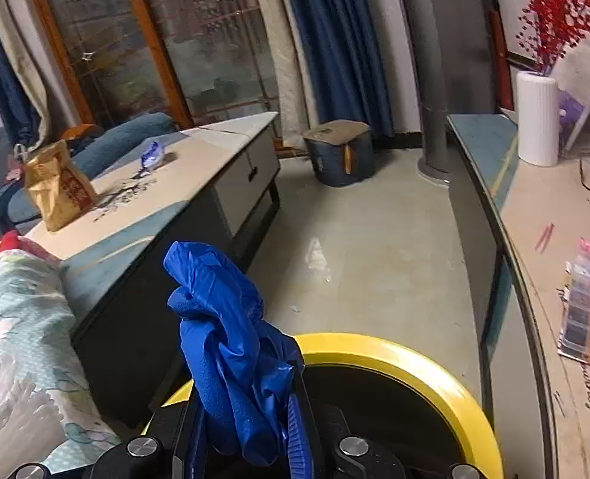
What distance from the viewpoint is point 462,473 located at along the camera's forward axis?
0.063 m

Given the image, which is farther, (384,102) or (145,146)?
(384,102)

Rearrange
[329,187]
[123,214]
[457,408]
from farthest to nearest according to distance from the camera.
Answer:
[329,187] → [123,214] → [457,408]

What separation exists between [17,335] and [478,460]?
1.431 ft

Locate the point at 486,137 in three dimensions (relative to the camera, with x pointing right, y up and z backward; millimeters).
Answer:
(495, 273, -834)

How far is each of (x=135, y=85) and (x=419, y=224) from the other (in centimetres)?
213.5

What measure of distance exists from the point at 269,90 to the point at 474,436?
228.7cm

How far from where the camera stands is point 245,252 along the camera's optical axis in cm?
130.0

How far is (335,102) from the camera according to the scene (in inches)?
71.94

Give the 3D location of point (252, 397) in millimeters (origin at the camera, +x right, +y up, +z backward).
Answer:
(-11, -43, -94)

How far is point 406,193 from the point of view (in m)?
1.562

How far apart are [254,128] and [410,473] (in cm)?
138.0

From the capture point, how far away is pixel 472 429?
0.679 ft

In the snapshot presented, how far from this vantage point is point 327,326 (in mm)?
1017

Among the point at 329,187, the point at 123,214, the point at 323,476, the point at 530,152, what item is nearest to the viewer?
the point at 323,476

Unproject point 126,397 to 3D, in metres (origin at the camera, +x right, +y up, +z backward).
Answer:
(-0.345, -0.322, -0.654)

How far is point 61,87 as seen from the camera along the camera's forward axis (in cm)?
223.2

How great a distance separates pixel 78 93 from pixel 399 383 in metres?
2.953

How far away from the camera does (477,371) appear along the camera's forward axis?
0.781m

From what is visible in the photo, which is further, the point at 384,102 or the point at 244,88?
the point at 244,88

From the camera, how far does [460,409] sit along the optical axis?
0.731 feet

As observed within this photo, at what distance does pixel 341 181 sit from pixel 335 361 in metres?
1.469

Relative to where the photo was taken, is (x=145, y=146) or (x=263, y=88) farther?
(x=263, y=88)
